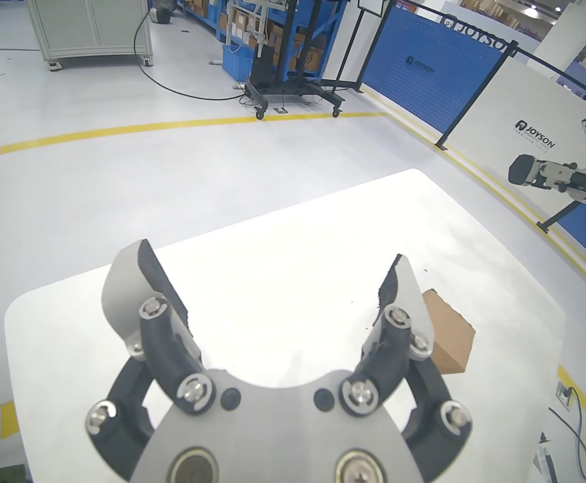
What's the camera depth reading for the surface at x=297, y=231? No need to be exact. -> 42 centimeters
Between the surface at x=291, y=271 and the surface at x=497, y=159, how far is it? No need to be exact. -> 305 centimeters
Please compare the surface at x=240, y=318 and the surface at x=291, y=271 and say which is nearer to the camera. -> The surface at x=240, y=318
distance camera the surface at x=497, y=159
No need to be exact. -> 215 centimeters
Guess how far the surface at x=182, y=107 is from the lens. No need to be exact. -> 180 centimeters
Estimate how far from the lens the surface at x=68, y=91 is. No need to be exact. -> 160 centimeters
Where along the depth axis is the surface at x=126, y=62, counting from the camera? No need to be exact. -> 213 centimeters
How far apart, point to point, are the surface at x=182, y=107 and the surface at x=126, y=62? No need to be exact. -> 114 centimeters
